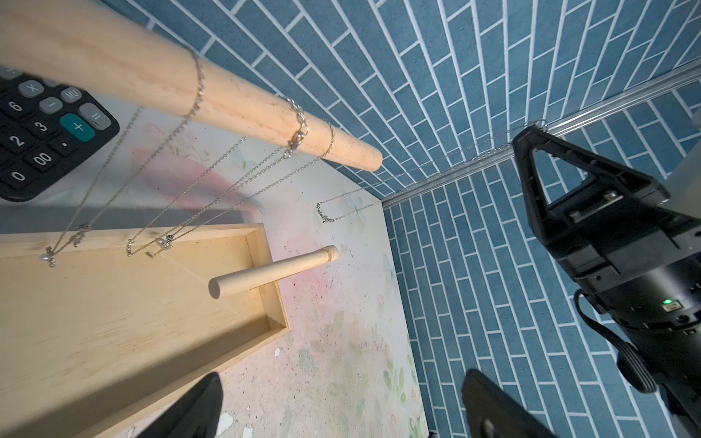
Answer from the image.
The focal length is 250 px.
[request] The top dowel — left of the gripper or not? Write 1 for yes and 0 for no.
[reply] 1
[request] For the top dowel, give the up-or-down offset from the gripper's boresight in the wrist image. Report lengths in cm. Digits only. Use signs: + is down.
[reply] -9.8
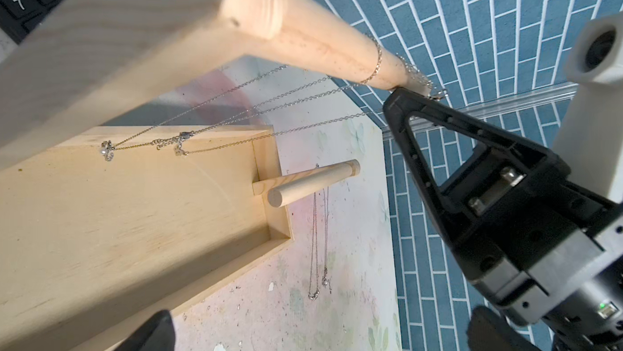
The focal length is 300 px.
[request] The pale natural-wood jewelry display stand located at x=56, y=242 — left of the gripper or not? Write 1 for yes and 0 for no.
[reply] 1
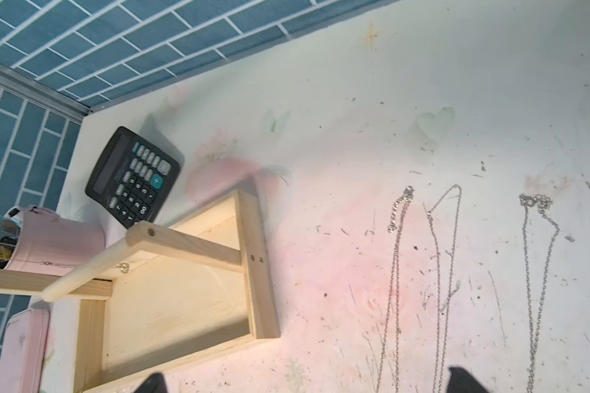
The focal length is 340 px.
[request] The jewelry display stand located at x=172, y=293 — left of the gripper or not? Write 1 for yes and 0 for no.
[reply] 1
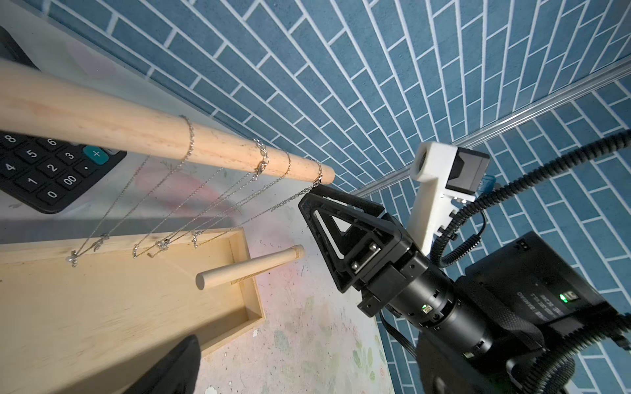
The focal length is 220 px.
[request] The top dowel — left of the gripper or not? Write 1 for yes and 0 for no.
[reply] 1
